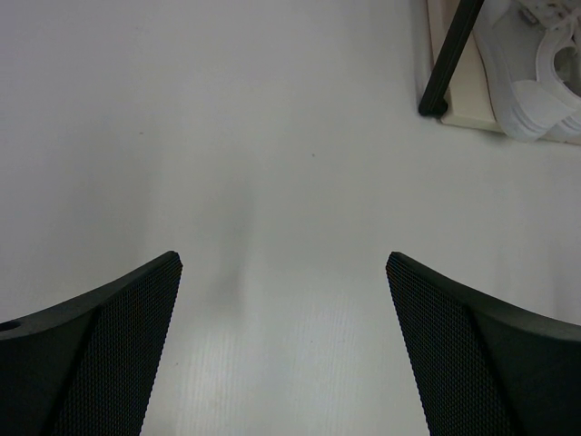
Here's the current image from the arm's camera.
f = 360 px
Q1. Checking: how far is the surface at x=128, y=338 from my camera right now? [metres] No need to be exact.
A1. It's roughly 0.10 m from the lens.

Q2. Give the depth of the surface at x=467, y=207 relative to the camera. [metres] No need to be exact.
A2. 0.44 m.

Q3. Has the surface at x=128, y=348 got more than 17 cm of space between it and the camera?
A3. No.

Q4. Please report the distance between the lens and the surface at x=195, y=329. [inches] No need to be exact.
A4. Depth: 13 in.

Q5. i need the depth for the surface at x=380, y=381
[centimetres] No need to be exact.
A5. The surface at x=380, y=381 sits about 37 cm away.

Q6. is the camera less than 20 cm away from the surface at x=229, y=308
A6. No.

